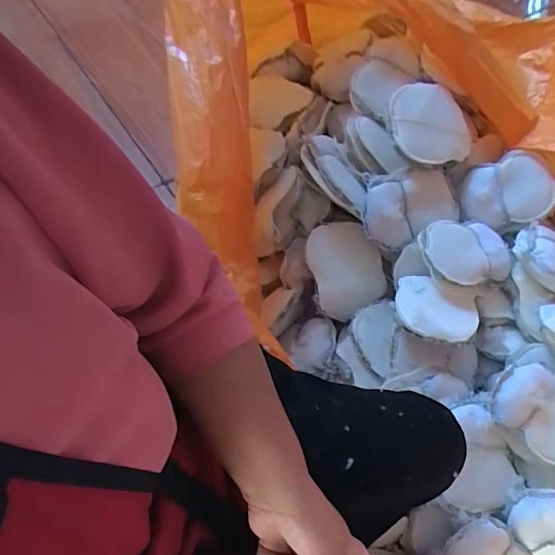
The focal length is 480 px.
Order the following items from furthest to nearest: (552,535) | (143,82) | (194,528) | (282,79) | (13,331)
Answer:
(143,82), (282,79), (552,535), (194,528), (13,331)

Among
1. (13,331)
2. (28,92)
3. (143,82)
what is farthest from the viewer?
(143,82)

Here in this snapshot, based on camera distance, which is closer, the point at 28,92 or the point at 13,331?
the point at 13,331

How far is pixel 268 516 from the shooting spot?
373 millimetres

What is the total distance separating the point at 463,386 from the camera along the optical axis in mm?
734

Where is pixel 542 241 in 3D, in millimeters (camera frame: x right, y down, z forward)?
(457, -62, 775)

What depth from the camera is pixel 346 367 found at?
840mm

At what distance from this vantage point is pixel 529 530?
603mm

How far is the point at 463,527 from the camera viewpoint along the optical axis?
1.969ft

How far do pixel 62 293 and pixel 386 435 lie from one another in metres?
0.37

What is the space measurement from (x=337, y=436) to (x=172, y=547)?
0.22m

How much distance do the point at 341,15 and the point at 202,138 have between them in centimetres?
44.2

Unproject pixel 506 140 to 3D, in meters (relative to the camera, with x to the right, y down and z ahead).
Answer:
(0.475, -0.275, 0.979)

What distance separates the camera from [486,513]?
0.64 m

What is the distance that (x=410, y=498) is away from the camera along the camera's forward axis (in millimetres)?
542

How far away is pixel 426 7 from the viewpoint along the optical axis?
872 millimetres

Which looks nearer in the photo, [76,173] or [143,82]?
[76,173]

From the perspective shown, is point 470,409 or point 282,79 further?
point 282,79

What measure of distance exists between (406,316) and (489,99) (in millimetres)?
477

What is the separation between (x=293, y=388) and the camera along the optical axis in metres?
0.55

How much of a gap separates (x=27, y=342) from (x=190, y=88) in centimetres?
63.1

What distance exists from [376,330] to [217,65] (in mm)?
465

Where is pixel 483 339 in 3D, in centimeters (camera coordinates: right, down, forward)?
(37.2, 11.0, 80.0)
